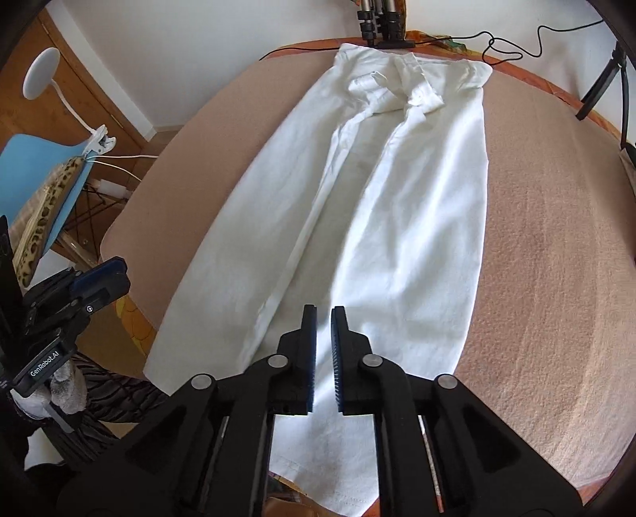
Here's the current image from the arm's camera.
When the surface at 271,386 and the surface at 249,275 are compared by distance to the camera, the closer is the surface at 271,386.
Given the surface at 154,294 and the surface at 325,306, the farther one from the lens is the surface at 154,294.
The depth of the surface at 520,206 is 16.2 cm.
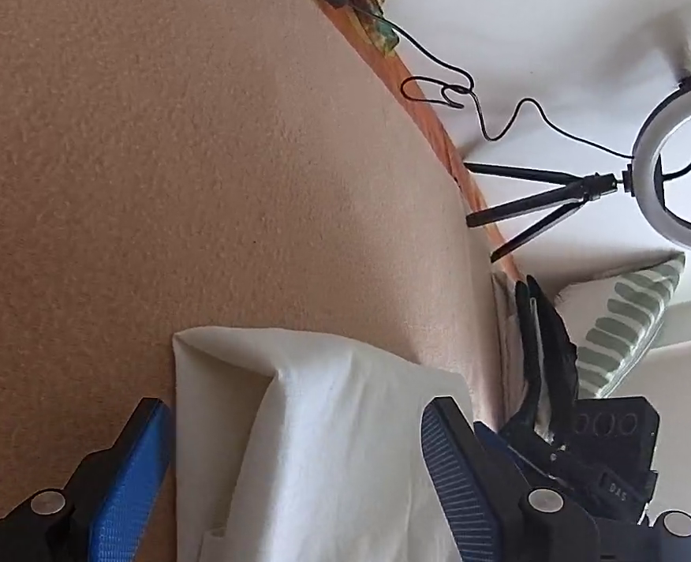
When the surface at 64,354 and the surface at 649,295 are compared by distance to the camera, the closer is the surface at 64,354.
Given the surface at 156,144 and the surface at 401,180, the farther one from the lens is the surface at 401,180.
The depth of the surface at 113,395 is 12.2 cm.
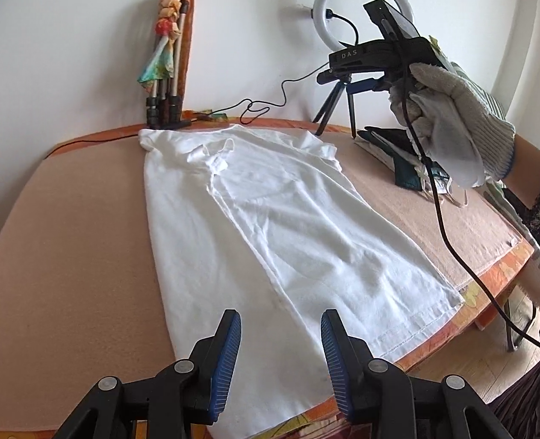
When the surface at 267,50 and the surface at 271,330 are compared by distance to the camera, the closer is the surface at 271,330.
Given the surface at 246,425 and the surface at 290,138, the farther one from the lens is the surface at 290,138.
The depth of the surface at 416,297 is 25.9 cm.
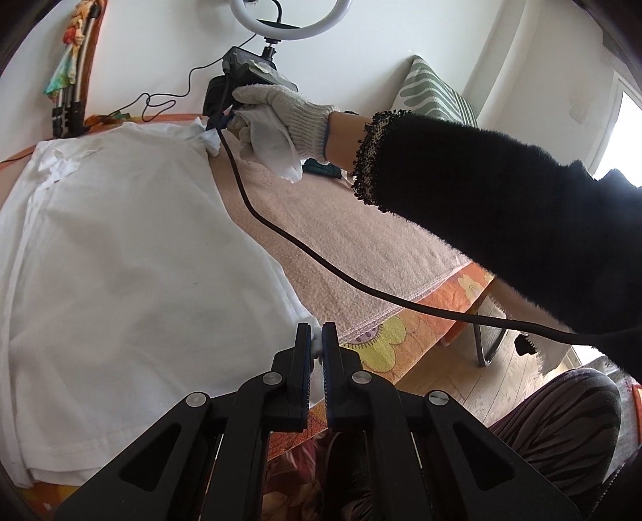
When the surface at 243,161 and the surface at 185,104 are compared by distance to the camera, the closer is the surface at 243,161.
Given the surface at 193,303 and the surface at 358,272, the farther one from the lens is the surface at 358,272.
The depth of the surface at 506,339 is 89.3 cm.
